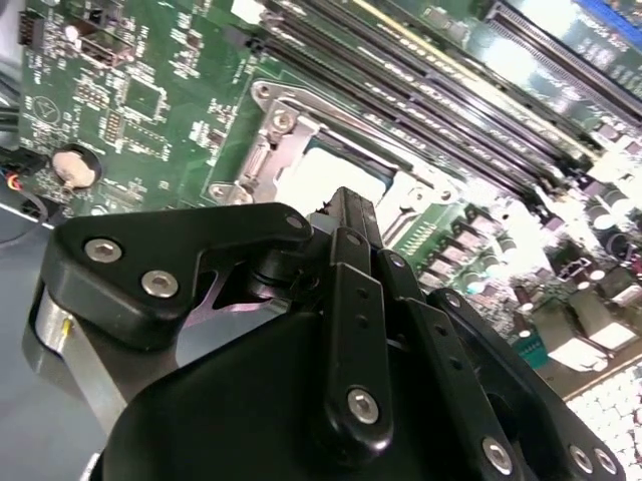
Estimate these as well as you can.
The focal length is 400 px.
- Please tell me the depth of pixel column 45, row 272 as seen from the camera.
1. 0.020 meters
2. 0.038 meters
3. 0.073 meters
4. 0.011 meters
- 3
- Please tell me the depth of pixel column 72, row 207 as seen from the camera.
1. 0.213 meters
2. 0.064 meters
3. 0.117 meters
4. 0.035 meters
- 1
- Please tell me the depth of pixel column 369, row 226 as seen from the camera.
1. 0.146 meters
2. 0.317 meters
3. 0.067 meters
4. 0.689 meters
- 1
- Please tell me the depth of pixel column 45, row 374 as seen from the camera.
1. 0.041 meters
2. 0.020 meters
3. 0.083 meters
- 3
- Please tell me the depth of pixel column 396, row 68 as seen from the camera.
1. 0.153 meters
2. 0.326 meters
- 1
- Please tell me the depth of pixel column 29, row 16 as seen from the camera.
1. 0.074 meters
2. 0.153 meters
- 2
